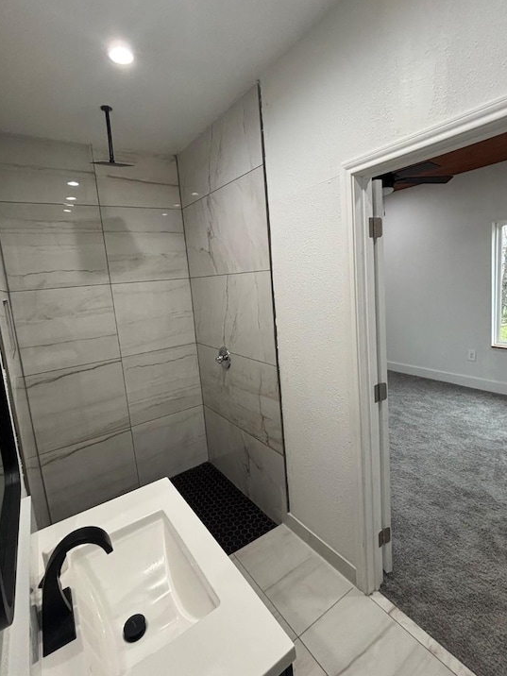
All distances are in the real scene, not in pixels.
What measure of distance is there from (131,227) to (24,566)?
2.14 meters

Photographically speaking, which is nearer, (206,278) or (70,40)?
(70,40)

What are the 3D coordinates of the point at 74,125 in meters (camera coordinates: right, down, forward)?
(-1.08, -1.28, 1.97)

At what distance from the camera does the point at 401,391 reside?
431 centimetres

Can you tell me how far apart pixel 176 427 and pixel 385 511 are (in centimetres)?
171

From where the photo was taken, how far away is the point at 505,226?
147 inches

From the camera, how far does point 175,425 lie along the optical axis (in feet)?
9.32

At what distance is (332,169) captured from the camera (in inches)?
56.4

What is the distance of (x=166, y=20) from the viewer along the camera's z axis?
1.26 metres

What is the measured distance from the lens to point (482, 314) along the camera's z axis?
399cm

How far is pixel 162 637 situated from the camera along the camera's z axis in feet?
3.30

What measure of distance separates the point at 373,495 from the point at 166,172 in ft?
8.38

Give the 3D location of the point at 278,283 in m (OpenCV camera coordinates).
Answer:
(0.14, -0.30, 1.85)

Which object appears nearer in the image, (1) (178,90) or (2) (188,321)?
(1) (178,90)

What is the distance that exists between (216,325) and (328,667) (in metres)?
1.88

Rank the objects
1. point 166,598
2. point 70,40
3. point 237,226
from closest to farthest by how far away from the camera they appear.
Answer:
1. point 166,598
2. point 70,40
3. point 237,226

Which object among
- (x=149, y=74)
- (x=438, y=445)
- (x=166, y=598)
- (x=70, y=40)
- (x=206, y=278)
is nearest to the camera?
(x=166, y=598)

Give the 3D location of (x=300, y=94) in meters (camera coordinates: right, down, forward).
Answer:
(0.21, -1.11, 1.50)

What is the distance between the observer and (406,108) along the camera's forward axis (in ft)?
3.79

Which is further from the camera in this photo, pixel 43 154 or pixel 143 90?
pixel 43 154

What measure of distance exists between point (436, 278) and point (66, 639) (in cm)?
471

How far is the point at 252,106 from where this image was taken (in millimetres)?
1772

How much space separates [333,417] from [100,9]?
1933mm
